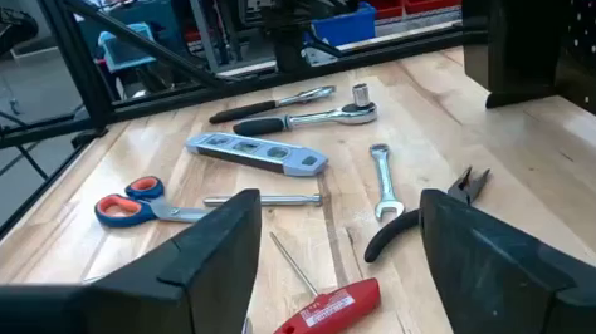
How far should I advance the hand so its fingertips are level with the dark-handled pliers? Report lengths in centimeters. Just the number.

21.5

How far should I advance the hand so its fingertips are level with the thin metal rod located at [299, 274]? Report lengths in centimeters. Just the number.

15.9

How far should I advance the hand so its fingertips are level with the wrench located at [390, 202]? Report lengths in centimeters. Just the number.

22.4

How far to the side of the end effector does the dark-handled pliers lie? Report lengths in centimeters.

12.9 to the right

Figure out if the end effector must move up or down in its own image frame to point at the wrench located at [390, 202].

down

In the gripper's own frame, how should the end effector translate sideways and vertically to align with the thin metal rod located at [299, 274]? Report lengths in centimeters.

1.4 to the left, then 15.5 down

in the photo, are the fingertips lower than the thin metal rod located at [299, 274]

no

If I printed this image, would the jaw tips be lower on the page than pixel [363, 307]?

no

